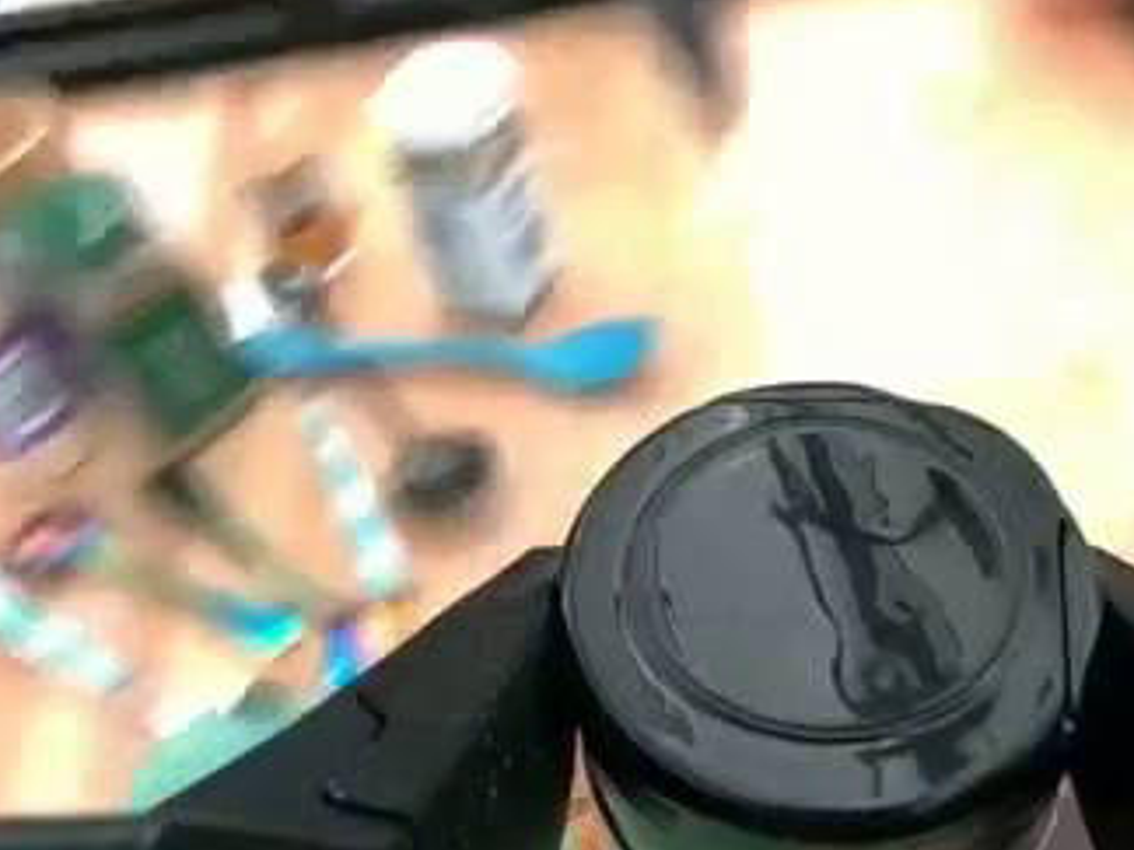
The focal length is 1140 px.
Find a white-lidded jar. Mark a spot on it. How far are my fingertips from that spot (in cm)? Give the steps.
Where the fingertips would meet: pixel (808, 590), depth: about 10.9 cm
White-lidded jar: pixel (449, 99), depth: about 40.6 cm
Ahead = object depth - fingertip depth = 40.6 - 10.9 = 29.7 cm
Right of the fingertips: about -10.0 cm
Down from the fingertips: about -12.5 cm
Distance = sqrt(ahead^2 + right^2 + down^2) = sqrt(29.7^2 + (-10.0)^2 + (-12.5)^2) = 33.7 cm
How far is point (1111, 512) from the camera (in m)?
0.393
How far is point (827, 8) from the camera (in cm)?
61.5
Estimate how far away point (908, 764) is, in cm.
7.7
